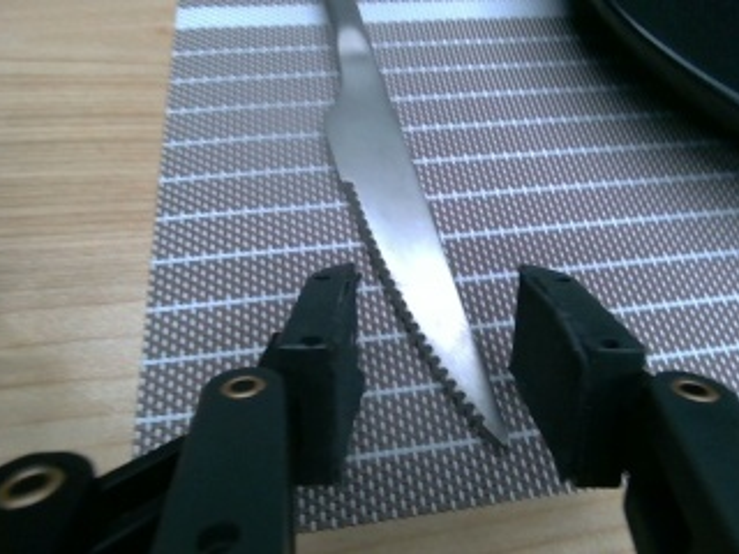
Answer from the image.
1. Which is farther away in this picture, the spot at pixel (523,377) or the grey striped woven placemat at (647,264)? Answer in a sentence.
Of the spot at pixel (523,377) and the grey striped woven placemat at (647,264), the more remote from the camera is the grey striped woven placemat at (647,264).
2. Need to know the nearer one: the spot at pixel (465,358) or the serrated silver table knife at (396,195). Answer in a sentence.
For the spot at pixel (465,358) versus the serrated silver table knife at (396,195), closer to the camera is the spot at pixel (465,358).
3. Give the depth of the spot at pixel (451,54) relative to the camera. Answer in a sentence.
The depth of the spot at pixel (451,54) is 16.2 centimetres.
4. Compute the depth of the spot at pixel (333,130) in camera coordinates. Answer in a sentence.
The camera sees the spot at pixel (333,130) at a depth of 14.3 centimetres.
